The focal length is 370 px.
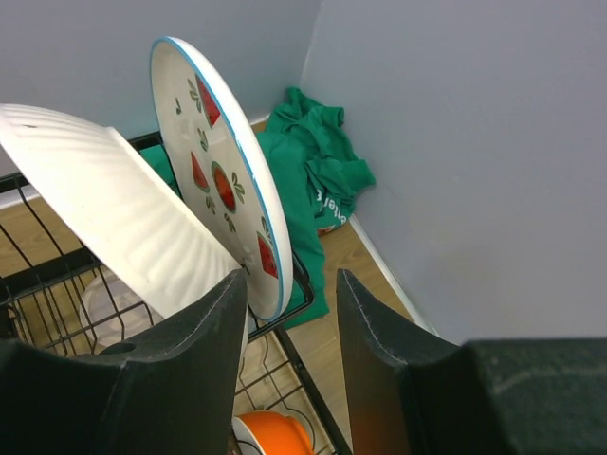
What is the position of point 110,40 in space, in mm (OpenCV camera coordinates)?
(-219, -212, 412)

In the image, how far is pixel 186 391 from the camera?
74 mm

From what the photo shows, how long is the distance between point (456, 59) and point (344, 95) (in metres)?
0.21

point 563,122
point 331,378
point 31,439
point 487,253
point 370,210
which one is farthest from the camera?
point 370,210

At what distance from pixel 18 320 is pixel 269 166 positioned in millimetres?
357

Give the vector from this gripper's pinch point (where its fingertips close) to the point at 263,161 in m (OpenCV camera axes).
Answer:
(-0.015, -0.053, 0.035)

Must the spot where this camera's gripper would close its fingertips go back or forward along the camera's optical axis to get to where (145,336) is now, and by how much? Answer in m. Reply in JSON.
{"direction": "back", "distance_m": 0.064}

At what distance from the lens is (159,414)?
0.06 m

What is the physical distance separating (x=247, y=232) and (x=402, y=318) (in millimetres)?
191

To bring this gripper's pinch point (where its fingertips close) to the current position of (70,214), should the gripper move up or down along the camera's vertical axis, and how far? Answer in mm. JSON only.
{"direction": "up", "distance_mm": 25}

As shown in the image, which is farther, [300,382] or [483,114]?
[300,382]

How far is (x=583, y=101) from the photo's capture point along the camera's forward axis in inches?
12.35

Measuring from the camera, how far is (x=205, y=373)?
87 millimetres

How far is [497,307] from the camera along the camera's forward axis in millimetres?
488

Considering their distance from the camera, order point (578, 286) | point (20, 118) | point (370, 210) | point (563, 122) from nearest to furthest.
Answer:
point (20, 118)
point (563, 122)
point (578, 286)
point (370, 210)

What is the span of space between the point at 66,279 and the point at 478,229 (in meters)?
0.53

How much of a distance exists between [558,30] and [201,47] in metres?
0.40

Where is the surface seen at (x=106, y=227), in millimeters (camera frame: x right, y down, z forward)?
(-81, -1, 151)

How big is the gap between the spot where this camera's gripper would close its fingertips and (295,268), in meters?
0.15

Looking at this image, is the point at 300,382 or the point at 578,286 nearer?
the point at 578,286

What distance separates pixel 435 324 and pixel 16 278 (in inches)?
22.82

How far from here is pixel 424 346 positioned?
74 millimetres

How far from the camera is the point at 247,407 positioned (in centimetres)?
48.4

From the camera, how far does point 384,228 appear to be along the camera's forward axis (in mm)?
625

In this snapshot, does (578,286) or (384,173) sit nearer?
(578,286)

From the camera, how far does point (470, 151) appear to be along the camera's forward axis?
0.43m

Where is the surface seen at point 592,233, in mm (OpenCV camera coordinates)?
(273, 4, 350)
